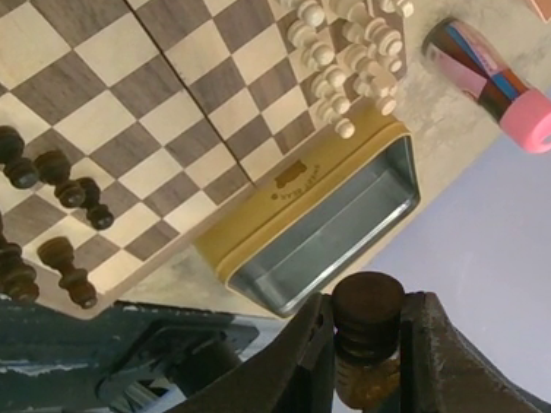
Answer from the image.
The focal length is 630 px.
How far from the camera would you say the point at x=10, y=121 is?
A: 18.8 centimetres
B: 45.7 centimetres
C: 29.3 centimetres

C

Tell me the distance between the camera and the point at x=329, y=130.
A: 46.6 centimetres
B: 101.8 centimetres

A

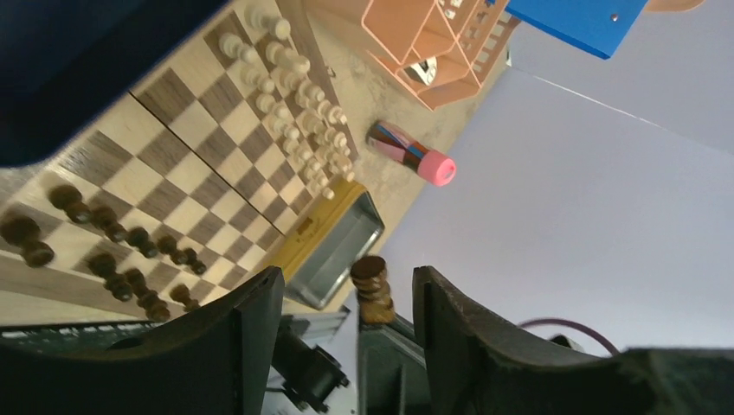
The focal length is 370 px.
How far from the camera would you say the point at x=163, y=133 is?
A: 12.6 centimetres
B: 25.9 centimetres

B

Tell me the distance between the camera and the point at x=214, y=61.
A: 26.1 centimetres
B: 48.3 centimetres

A

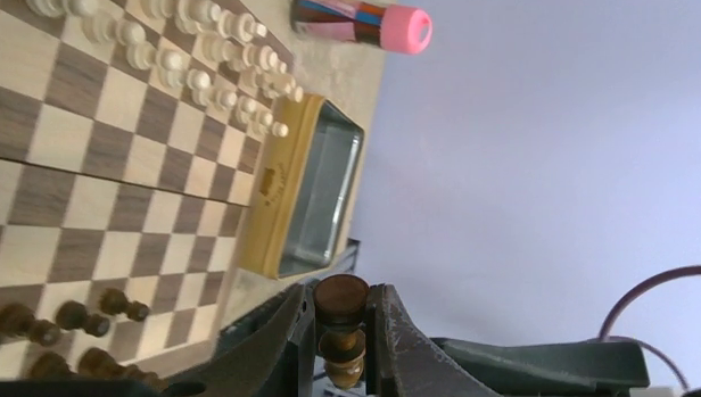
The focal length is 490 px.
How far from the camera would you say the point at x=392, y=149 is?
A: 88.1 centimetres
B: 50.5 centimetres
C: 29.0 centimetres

A

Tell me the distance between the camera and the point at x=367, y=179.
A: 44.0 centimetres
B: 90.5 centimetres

B

